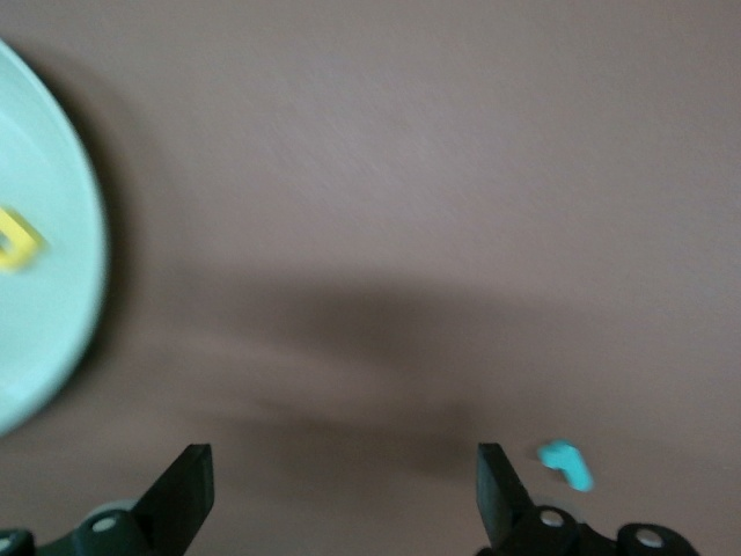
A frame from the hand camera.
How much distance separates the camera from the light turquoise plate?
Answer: 20.7cm
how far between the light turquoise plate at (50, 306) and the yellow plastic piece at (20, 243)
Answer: 3.1cm
